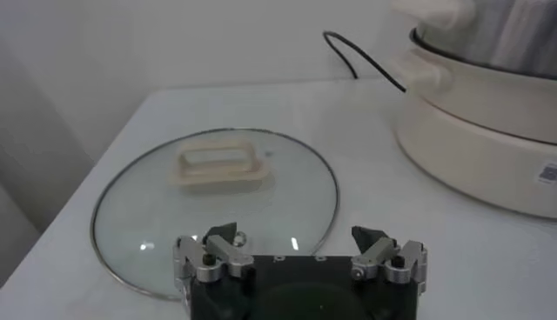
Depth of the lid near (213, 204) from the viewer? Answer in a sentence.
Along the camera's viewing axis, the lid near (213, 204) is 32.4 centimeters out.
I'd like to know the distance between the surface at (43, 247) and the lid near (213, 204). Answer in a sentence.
The distance from the surface at (43, 247) to the lid near (213, 204) is 17.1 centimeters.
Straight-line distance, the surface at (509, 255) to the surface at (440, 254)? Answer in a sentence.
In the real scene, the surface at (509, 255) and the surface at (440, 254) are separated by 6.3 centimeters, point to point.
